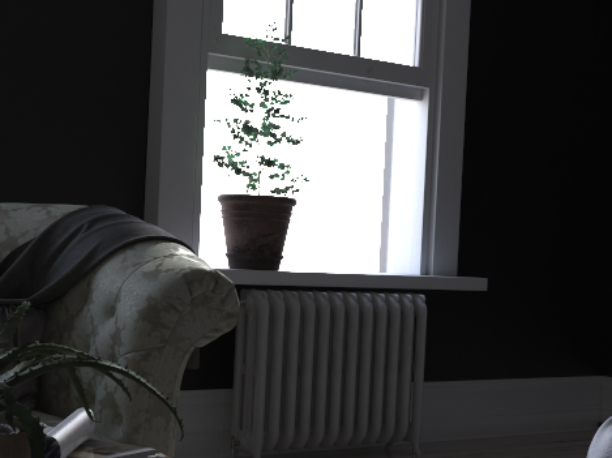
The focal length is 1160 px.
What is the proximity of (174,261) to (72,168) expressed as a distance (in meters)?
1.62

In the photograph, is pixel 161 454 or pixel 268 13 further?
pixel 268 13

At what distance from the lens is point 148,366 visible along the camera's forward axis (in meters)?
3.42

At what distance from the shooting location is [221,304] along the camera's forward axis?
355 cm

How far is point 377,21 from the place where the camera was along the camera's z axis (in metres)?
5.97

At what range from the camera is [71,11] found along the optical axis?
16.6ft

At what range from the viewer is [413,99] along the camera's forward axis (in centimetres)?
616

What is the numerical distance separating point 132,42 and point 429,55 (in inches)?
67.0

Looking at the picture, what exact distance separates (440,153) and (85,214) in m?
2.65

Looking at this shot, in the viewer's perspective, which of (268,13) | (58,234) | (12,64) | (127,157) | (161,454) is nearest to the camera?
(161,454)

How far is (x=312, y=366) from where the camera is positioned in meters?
5.38

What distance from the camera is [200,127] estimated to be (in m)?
5.33

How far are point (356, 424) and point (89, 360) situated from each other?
14.1 ft

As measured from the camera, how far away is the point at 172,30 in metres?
5.20

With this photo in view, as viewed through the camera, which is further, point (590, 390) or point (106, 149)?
point (590, 390)

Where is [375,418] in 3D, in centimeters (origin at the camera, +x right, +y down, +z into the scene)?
(34, 92, 563)

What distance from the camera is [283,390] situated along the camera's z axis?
5.39 m

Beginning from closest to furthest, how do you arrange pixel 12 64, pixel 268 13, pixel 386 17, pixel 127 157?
1. pixel 12 64
2. pixel 127 157
3. pixel 268 13
4. pixel 386 17

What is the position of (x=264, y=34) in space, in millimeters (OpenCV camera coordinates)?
(-201, -927, 5565)

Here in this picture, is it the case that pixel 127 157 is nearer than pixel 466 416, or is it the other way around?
pixel 127 157

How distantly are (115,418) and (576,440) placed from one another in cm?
385

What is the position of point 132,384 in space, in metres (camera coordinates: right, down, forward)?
(-0.52, 0.46, 3.42)

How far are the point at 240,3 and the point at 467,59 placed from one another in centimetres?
142
